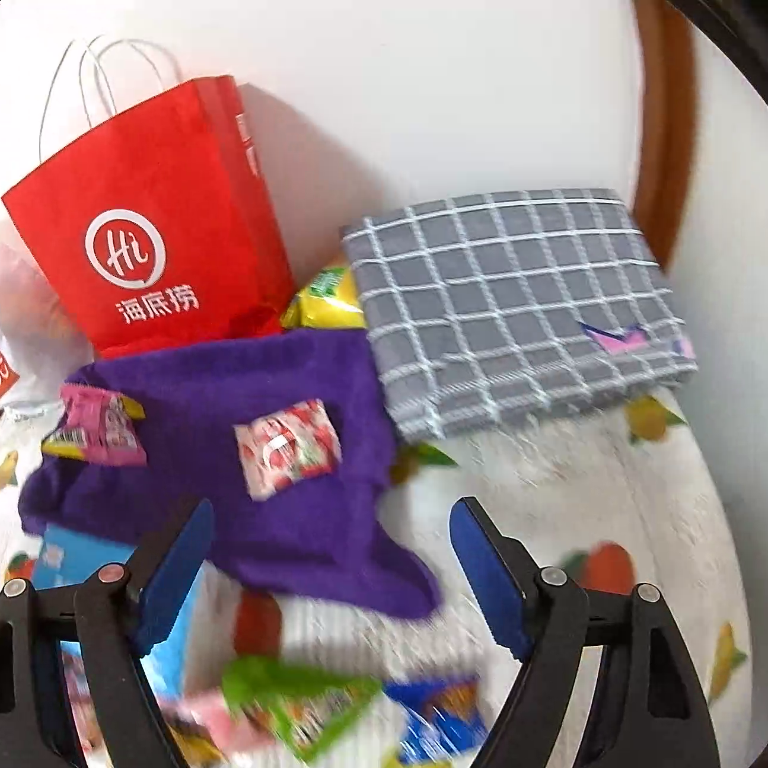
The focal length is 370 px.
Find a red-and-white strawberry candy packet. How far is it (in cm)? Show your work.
Location: (287, 448)
Edge pixels: (241, 467), (336, 432)
Size in pixels = sqrt((336 - 241)**2 + (467 - 432)**2) = 101 px
Real size ~ 7.5 cm
Distance = focal length * real size / size in pixels = 370 * 7.5 / 101 = 27.5 cm
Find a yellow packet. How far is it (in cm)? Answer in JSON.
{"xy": [325, 302], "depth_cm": 32.9}
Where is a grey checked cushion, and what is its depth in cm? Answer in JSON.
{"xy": [509, 302], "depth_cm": 28.7}
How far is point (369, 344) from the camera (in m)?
0.294
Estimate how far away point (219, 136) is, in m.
0.206
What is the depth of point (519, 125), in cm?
25.8
